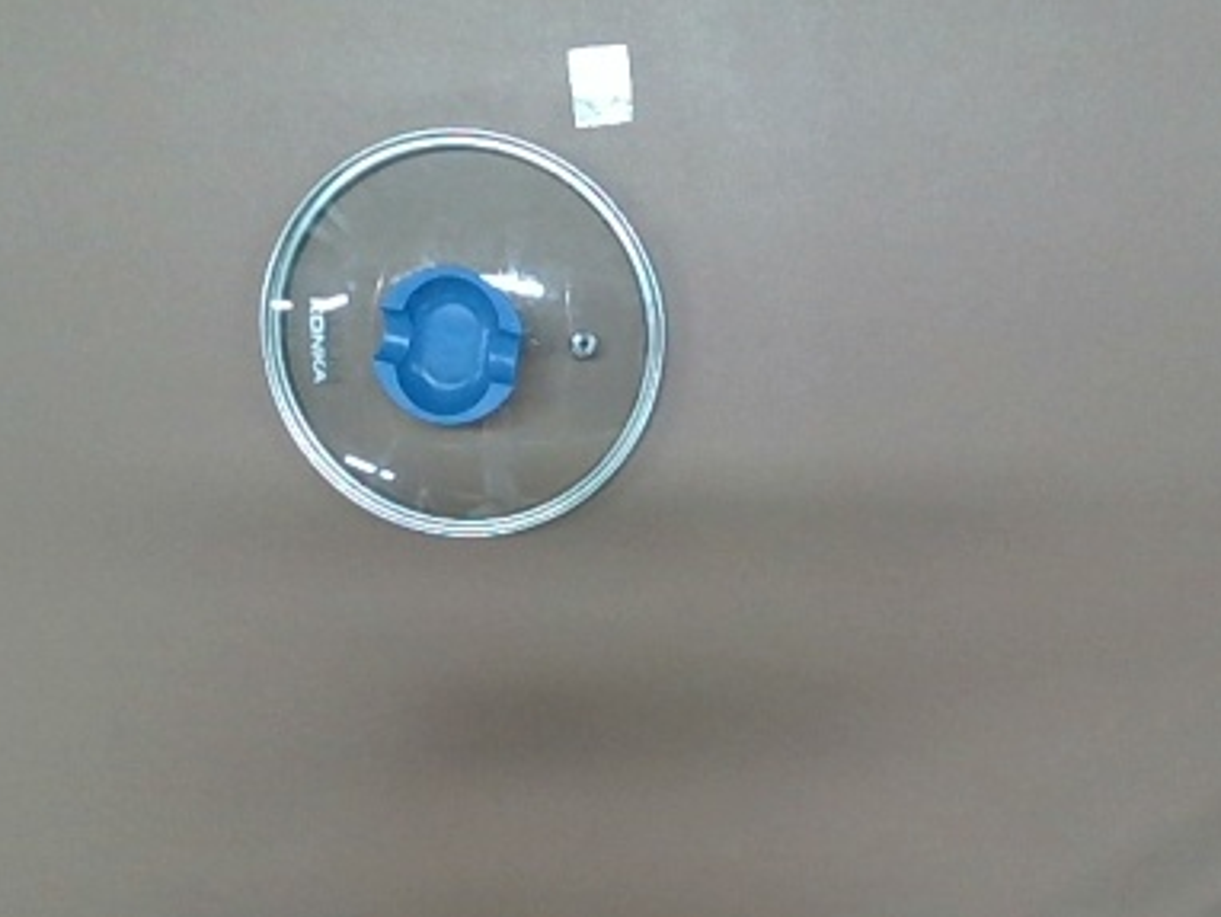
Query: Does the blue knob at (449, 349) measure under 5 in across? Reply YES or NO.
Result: YES
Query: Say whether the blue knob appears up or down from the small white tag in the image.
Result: down
